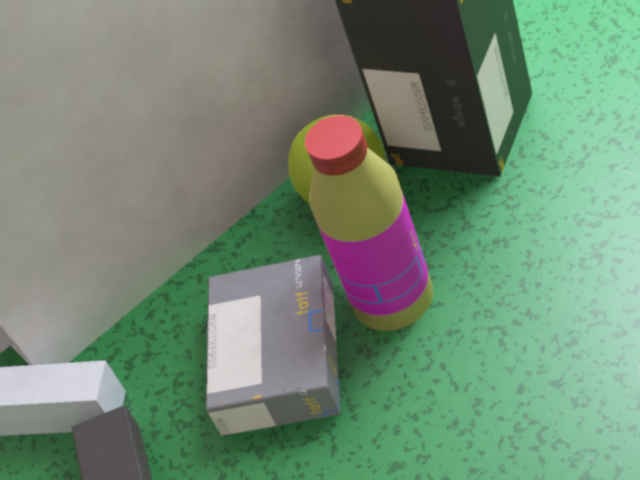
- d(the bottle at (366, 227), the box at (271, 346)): 0.10 meters
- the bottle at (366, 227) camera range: 0.74 meters
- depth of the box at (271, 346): 0.79 meters
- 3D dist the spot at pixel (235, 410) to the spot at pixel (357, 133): 0.17 meters
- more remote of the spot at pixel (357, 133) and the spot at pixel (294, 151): the spot at pixel (294, 151)
